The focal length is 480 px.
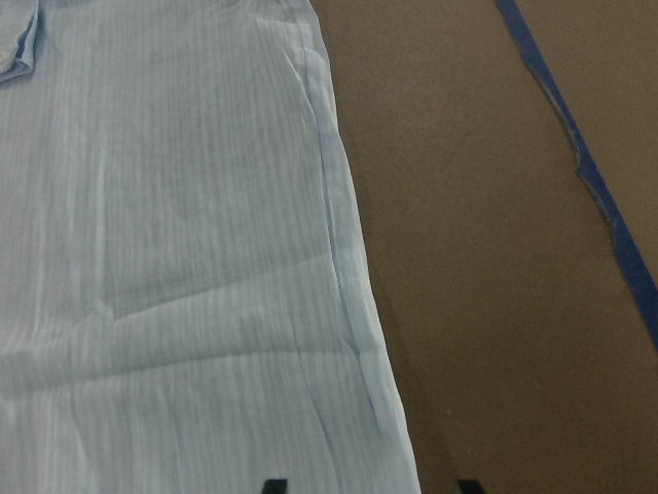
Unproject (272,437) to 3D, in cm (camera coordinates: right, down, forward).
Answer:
(-2.3, 7.7, 19.1)

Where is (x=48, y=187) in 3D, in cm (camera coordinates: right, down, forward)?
(-15.4, -3.2, 26.0)

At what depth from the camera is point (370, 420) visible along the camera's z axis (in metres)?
0.185

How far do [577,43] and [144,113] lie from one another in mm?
231

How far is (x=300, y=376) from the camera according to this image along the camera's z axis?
0.646ft

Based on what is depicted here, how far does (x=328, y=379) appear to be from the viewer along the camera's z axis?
0.194m

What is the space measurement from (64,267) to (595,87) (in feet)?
0.897

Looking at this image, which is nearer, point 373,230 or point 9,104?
point 373,230

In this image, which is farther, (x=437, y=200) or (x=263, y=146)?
(x=263, y=146)

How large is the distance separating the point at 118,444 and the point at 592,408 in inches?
7.48

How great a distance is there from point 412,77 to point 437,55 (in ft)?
0.061

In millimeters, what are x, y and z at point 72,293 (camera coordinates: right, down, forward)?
(-126, 24, 232)

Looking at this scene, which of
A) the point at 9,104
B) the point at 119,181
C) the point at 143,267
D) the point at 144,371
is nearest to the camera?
the point at 144,371

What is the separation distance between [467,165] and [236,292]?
0.122 metres

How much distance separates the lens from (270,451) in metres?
0.189

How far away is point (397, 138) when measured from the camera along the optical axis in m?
0.233

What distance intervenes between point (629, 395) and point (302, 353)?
12.5cm

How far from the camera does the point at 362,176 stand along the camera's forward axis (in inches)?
9.01

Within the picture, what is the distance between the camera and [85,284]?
0.233 meters

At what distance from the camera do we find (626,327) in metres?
0.184

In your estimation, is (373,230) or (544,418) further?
(373,230)

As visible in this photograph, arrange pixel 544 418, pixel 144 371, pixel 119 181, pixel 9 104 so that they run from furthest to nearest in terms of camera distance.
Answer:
pixel 9 104
pixel 119 181
pixel 144 371
pixel 544 418

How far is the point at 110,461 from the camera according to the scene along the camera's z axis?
199 millimetres
